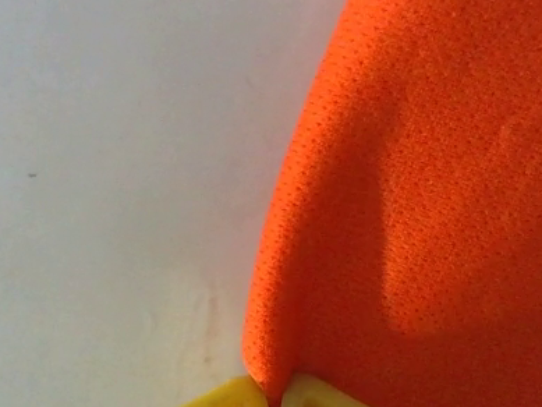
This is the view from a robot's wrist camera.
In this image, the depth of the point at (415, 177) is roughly 9 centimeters.
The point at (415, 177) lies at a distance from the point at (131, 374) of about 6 centimeters.
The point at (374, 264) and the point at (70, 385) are 6 centimeters apart.
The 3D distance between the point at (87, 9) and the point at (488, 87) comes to 6 centimeters.
